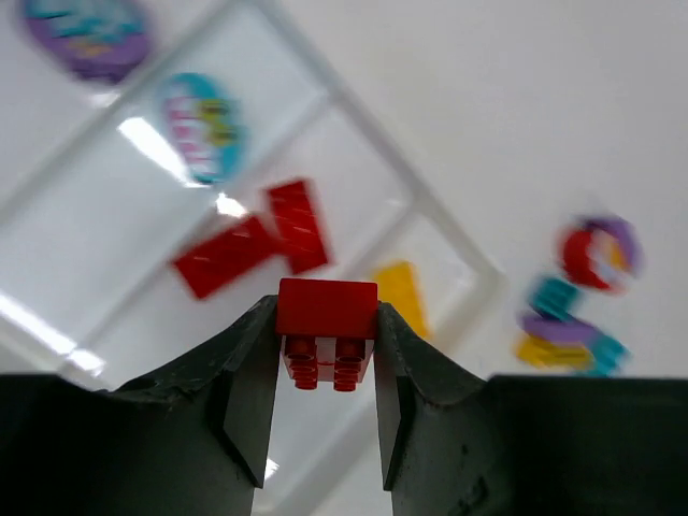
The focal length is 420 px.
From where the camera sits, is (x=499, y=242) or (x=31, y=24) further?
(x=499, y=242)

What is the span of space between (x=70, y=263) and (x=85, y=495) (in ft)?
0.889

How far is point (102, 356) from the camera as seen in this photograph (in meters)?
0.280

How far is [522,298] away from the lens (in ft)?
1.333

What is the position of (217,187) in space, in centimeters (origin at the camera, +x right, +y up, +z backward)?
(-8.8, 5.2, -29.3)

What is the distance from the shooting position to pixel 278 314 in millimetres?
127

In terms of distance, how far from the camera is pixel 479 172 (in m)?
0.374

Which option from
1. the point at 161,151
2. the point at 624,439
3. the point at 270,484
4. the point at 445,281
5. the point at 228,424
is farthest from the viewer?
the point at 445,281

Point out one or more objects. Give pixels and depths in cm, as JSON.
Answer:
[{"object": "small red brick", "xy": [328, 309], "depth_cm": 12.6}, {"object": "yellow brick", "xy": [400, 296], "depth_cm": 33.3}]

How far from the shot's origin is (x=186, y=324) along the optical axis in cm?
29.6

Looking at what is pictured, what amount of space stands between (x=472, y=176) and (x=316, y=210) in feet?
0.511

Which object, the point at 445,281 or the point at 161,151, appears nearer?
the point at 161,151

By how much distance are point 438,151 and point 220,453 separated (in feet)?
1.066

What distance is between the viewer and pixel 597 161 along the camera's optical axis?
423 mm

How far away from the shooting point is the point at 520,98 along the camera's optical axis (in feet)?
1.250

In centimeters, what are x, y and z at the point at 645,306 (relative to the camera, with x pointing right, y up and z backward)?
(34.1, -5.1, -47.2)

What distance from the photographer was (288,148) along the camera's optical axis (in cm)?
30.8

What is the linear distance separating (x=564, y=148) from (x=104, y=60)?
1.274 ft
